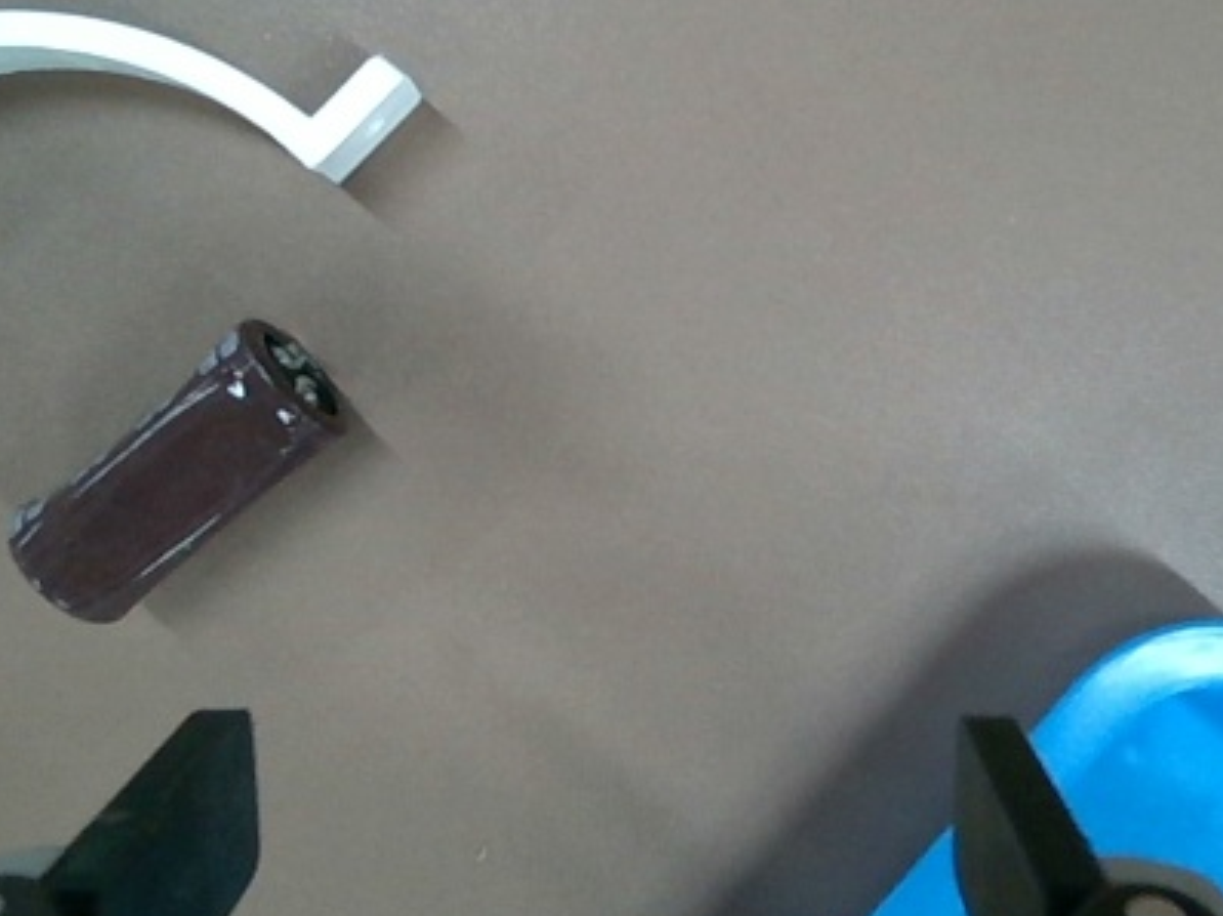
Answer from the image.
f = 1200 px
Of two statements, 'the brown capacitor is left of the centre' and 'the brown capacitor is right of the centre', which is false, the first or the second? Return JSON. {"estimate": "the second"}
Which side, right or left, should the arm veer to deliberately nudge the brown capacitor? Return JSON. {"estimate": "left"}
